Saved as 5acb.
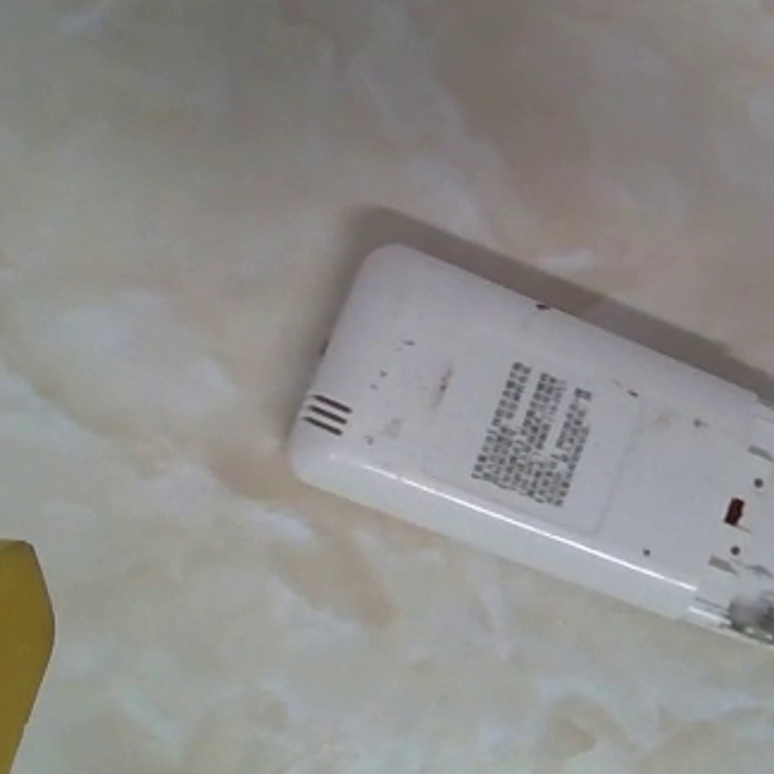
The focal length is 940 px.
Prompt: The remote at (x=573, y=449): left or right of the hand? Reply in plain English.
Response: Looks like right.

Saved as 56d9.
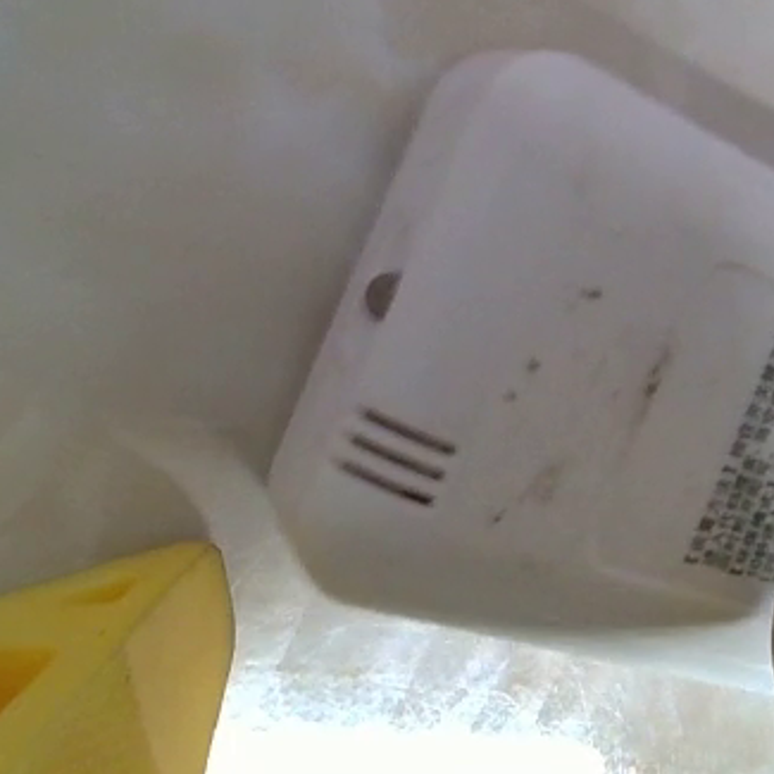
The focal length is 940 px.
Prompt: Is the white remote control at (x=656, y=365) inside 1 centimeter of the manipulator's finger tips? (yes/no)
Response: no

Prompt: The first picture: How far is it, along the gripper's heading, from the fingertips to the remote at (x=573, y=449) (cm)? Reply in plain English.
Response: 9.1 centimeters along the approach axis.

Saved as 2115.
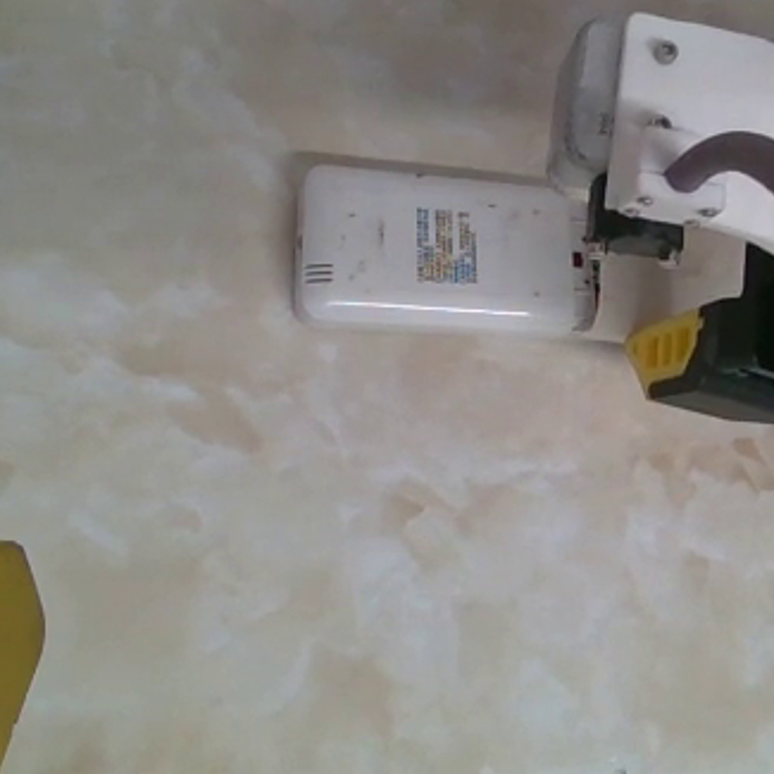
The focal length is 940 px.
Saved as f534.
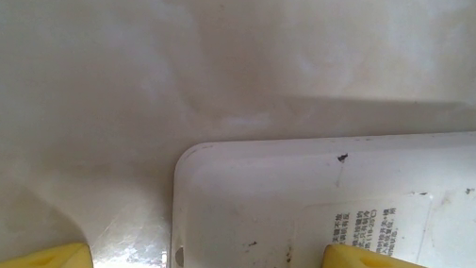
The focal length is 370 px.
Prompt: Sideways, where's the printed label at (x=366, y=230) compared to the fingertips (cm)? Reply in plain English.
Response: For the printed label at (x=366, y=230): 4.1 centimeters to the right.

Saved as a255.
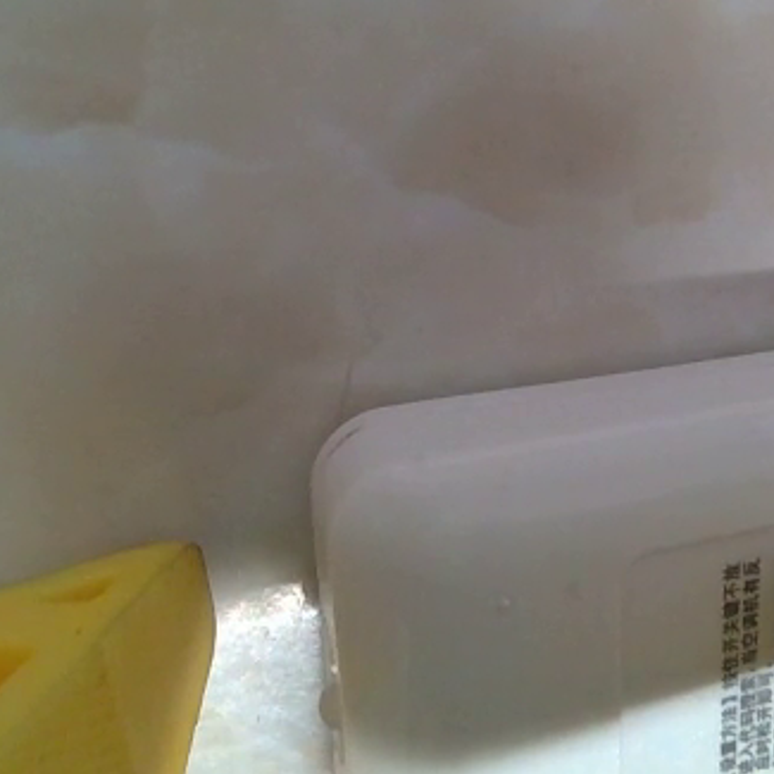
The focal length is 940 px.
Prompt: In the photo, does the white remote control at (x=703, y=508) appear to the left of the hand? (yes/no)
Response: no

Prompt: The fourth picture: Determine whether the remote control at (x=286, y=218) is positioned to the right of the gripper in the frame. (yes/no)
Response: yes

